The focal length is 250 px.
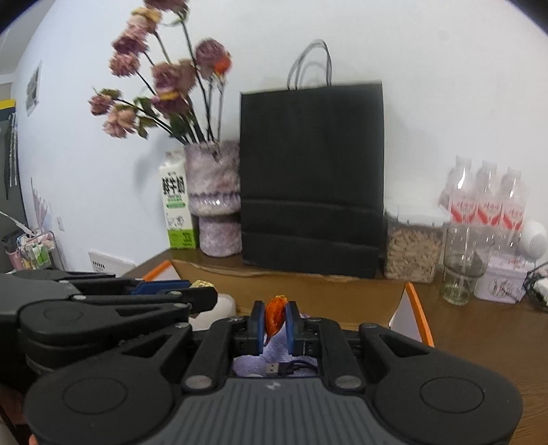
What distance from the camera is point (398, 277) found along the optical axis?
0.410 metres

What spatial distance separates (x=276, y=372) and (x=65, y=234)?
1.567 meters

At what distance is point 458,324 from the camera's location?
0.935 ft

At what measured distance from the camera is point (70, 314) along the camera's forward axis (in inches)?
3.07

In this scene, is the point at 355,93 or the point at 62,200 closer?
the point at 355,93

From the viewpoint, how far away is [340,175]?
1.250ft

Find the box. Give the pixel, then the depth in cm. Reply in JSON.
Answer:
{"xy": [325, 291], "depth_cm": 30.7}

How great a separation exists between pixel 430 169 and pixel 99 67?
114.8 centimetres

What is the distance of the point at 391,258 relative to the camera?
1.320 ft

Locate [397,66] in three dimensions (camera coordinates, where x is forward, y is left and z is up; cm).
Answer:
(35.6, -23.7, 34.9)

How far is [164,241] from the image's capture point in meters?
0.768

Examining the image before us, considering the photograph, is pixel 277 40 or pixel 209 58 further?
pixel 277 40

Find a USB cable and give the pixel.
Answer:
[284, 369]

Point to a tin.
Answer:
(503, 282)

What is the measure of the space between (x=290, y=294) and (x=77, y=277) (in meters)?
0.246

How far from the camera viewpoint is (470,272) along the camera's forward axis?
321 mm

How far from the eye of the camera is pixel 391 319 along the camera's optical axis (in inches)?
11.57

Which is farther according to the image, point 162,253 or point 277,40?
point 162,253

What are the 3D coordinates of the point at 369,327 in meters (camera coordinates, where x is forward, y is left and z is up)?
(0.087, -0.035, -0.030)

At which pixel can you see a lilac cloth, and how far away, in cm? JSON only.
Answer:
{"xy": [274, 349], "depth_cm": 23.3}

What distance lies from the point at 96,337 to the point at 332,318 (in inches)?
11.46
